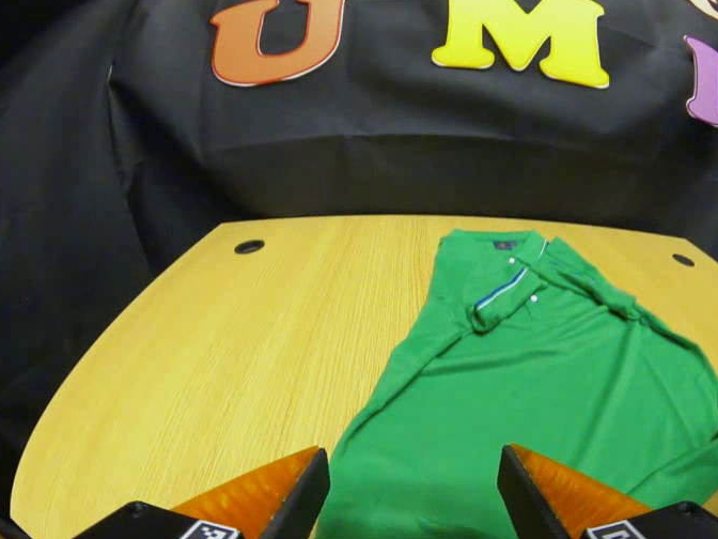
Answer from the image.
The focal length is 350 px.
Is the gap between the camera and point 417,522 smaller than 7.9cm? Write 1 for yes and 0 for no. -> 0
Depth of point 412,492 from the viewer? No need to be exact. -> 17cm.
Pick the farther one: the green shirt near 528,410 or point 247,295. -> Point 247,295.
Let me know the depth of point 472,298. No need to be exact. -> 35cm.
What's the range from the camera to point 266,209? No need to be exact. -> 71cm.
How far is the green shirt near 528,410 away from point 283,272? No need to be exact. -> 36cm.
